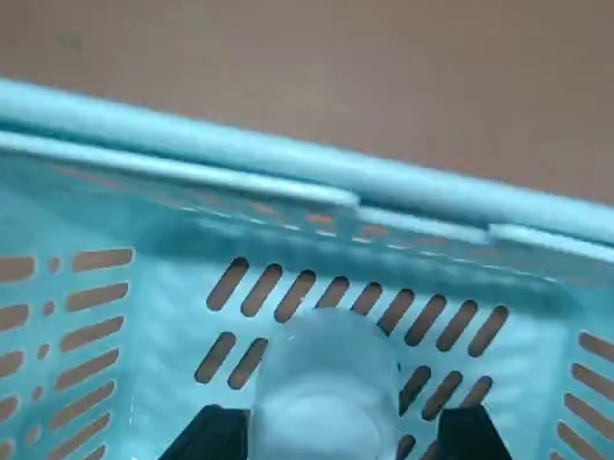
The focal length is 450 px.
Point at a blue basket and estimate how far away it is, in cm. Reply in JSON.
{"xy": [348, 183], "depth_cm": 9.5}
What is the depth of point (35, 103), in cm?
8.7
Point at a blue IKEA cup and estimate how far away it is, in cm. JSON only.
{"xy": [322, 414], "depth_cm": 15.7}
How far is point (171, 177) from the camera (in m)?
0.095
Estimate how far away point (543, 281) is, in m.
0.251
